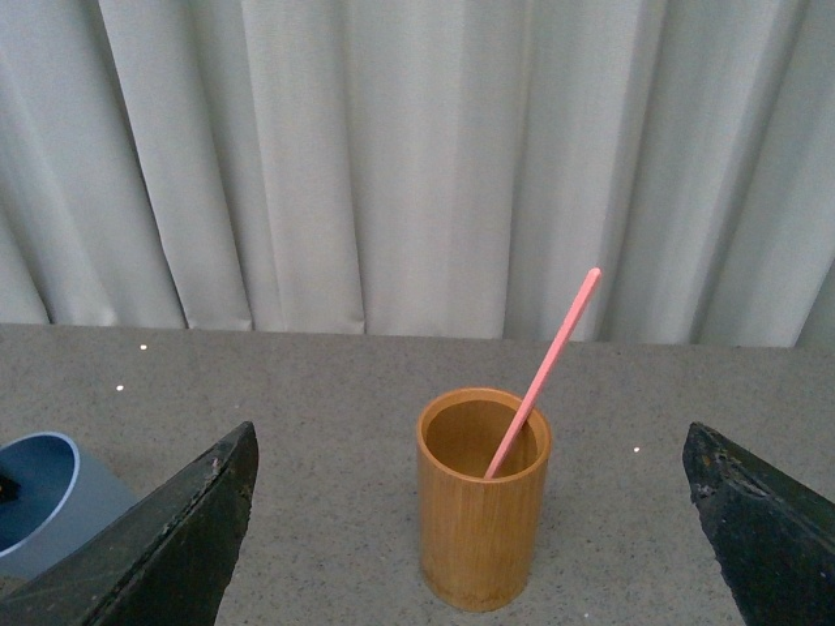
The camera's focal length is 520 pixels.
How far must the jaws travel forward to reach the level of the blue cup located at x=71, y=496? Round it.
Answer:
about 6 in
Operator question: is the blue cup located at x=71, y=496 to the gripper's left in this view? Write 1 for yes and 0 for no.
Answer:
1
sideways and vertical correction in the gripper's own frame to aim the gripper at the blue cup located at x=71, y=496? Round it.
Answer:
left by 9 in / down by 7 in
